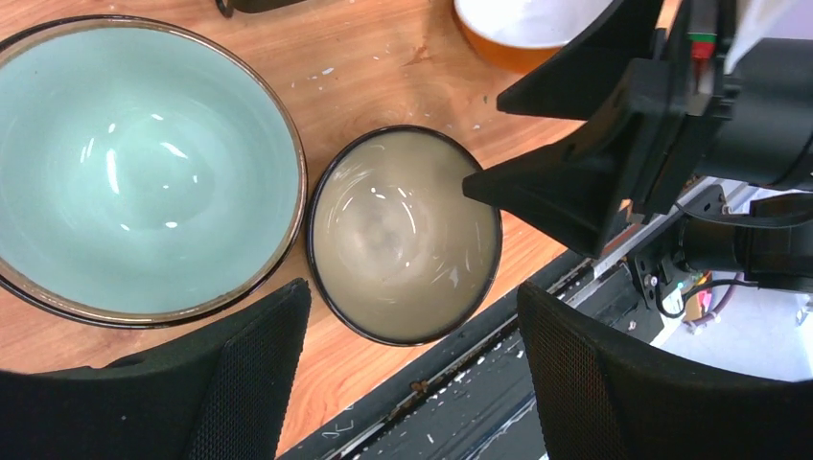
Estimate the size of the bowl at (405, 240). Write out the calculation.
True size ≈ 12.3 cm
Edge pixels: (404, 126), (404, 345)
Size in pixels = 345 - 126 = 219 px
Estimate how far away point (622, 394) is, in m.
0.07
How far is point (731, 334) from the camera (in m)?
0.53
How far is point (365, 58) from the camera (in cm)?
28.8
